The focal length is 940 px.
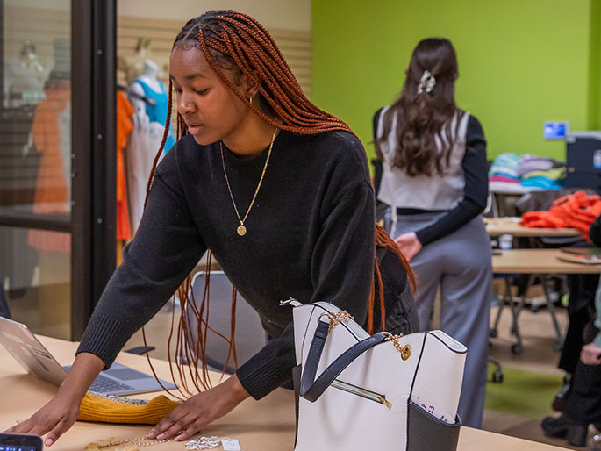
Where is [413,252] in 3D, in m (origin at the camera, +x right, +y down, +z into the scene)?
(0.43, 0.10, 3.61)

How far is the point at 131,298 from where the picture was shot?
1732 mm

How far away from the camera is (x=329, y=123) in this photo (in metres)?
1.72

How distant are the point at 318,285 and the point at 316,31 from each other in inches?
332

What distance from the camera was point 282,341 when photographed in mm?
1627

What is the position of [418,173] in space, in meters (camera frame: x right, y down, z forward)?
(0.46, -0.20, 3.66)

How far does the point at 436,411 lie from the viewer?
126 cm

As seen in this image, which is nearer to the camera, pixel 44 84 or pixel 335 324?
pixel 335 324

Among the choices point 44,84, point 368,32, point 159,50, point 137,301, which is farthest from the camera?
point 368,32

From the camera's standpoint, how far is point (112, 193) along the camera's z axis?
409cm

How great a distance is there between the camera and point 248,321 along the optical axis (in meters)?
2.65

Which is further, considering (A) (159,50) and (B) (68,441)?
(A) (159,50)

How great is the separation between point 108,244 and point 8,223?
2.74 feet

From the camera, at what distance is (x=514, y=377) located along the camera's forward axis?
5.34m

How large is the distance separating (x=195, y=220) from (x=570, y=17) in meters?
6.88

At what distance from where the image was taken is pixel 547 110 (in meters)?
8.16

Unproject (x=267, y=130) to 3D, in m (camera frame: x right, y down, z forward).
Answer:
(-0.06, -0.17, 1.71)

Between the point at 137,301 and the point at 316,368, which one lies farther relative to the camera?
the point at 137,301

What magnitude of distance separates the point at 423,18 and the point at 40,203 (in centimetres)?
543

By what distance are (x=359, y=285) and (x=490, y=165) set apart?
22.0 feet

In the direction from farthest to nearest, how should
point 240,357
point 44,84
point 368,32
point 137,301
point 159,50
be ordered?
1. point 368,32
2. point 159,50
3. point 44,84
4. point 240,357
5. point 137,301

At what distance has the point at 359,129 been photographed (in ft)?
31.2

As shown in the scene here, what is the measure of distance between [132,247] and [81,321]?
2.45 meters
